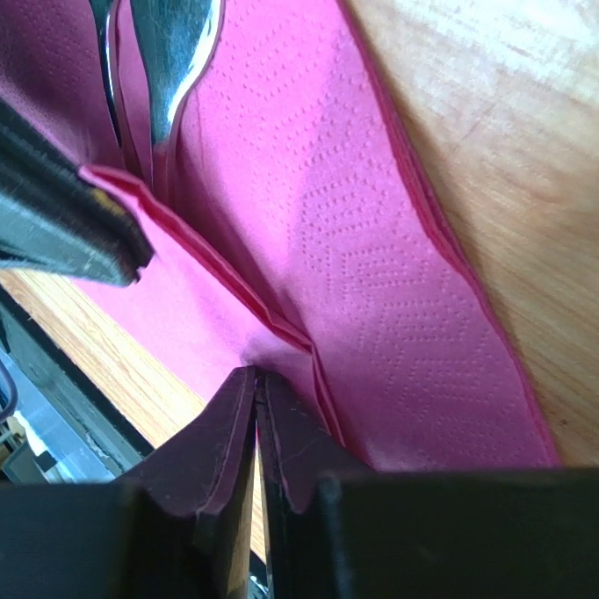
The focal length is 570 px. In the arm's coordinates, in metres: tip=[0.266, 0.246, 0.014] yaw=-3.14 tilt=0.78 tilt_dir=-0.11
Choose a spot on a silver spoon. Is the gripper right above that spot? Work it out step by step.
Silver spoon: at (180, 45)
Where the gripper would land: (259, 378)
Error right in the image ≈ -0.013 m
Error up in the image ≈ 0.083 m
Image right, in the arm's axes = (cos(yaw), sin(yaw)) = (cos(-3.14), sin(-3.14)) = (-1.000, -0.002)
Image up, in the arm's axes = (-sin(yaw), cos(yaw)) = (0.002, -1.000)
Move = error right * image right + error up * image up = -0.013 * (-1.000, -0.002) + 0.083 * (0.002, -1.000) = (0.013, -0.083) m
New position = tip + move = (0.266, 0.246) + (0.013, -0.083) = (0.279, 0.163) m
Distance to move = sqrt(0.013^2 + (-0.083)^2) = 0.084 m
Lined up (within 0.02 m)? 0.084 >= 0.02, so no
